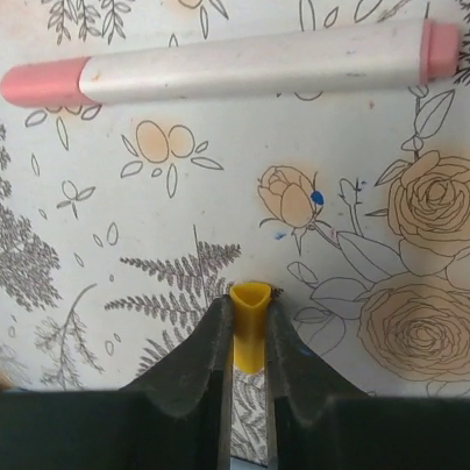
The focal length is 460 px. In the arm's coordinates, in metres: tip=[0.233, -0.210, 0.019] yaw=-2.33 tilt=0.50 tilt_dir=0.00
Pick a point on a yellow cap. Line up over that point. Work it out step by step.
Yellow cap: at (251, 297)
Where the gripper would land: (249, 310)
Gap right in the image: about 0.001 m
Gap up in the image: about 0.005 m
Image right, in the arm's axes = (cos(yaw), sin(yaw)) = (cos(-2.33), sin(-2.33)) = (-0.688, -0.725)
Image up, in the arm's axes = (-sin(yaw), cos(yaw)) = (0.725, -0.688)
Move = gap right * image right + gap up * image up = 0.001 * (-0.688, -0.725) + 0.005 * (0.725, -0.688) = (0.003, -0.004) m
New position = tip + move = (0.233, -0.210) + (0.003, -0.004) = (0.236, -0.214) m
Distance to move = sqrt(0.003^2 + (-0.004)^2) = 0.005 m
Lined up already (within 0.02 m)? 0.005 < 0.02, so yes
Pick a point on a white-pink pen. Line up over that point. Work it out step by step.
White-pink pen: at (393, 54)
Where the gripper would land: (249, 310)
Gap right in the image: about 0.035 m
Gap up in the image: about 0.080 m
Image right, in the arm's axes = (cos(yaw), sin(yaw)) = (cos(-2.33), sin(-2.33)) = (-0.688, -0.725)
Image up, in the arm's axes = (-sin(yaw), cos(yaw)) = (0.725, -0.688)
Move = gap right * image right + gap up * image up = 0.035 * (-0.688, -0.725) + 0.080 * (0.725, -0.688) = (0.034, -0.080) m
New position = tip + move = (0.233, -0.210) + (0.034, -0.080) = (0.267, -0.290) m
Distance to move = sqrt(0.034^2 + (-0.080)^2) = 0.087 m
Lined up already (within 0.02 m)? 0.087 >= 0.02, so no
